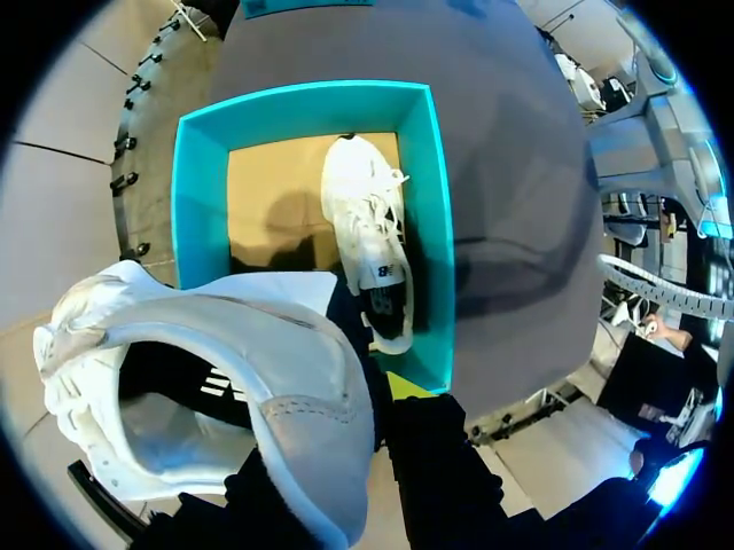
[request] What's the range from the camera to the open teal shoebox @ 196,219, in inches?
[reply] The camera is separated from the open teal shoebox @ 196,219 by 9.4 in.
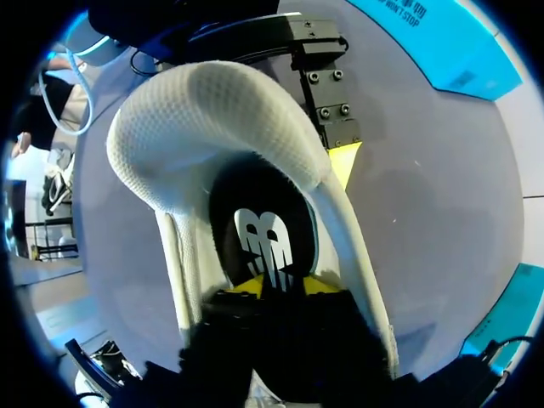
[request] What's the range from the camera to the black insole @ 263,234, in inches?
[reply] The camera is separated from the black insole @ 263,234 by 4.4 in.
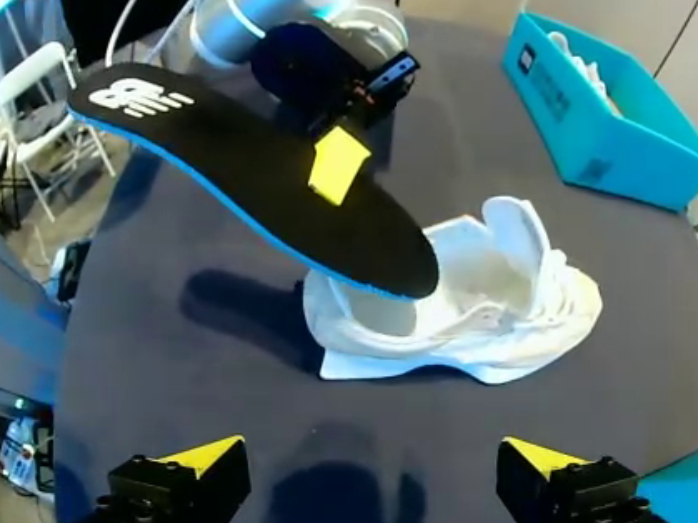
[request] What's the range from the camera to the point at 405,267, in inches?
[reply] The camera is separated from the point at 405,267 by 8.1 in.
